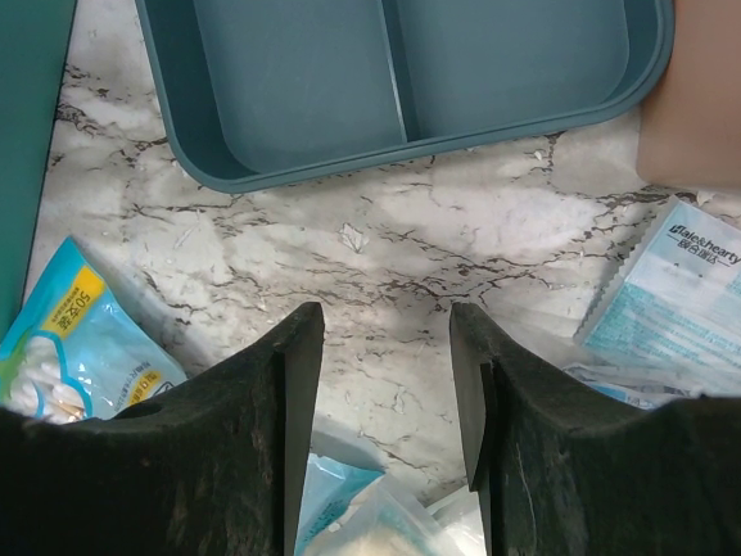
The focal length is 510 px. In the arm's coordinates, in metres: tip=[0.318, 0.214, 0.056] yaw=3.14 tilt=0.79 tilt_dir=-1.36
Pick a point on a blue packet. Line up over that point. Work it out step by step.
Blue packet: pixel (75, 360)
Where the gripper would land: (411, 287)
Error right in the image ≈ -0.133 m
Error up in the image ≈ -0.031 m
Image right, in the arm's axes = (cos(yaw), sin(yaw)) = (cos(3.14), sin(3.14)) = (-1.000, 0.002)
Image up, in the arm's axes = (-sin(yaw), cos(yaw)) = (-0.002, -1.000)
Move = error right × image right + error up × image up = -0.133 × (-1.000, 0.002) + (-0.031) × (-0.002, -1.000) = (0.133, 0.031) m
Goal = tip + move = (0.318, 0.214) + (0.133, 0.031) = (0.451, 0.245) m
Distance to move = √(0.133² + 0.031²) = 0.137 m
Lined up before moving (within 0.02 m)? 0.137 ≥ 0.02, so no
